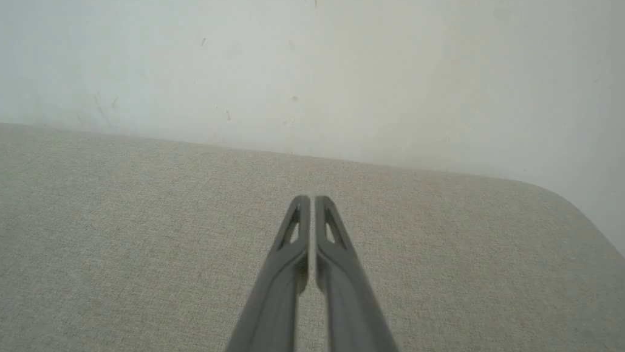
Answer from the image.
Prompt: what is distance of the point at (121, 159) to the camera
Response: about 39.5 centimetres

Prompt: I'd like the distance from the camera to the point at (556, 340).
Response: about 23.6 centimetres

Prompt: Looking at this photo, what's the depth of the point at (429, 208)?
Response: about 35.9 centimetres

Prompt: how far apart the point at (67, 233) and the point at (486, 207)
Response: about 46.0 centimetres

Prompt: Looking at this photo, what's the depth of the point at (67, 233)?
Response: about 27.7 centimetres

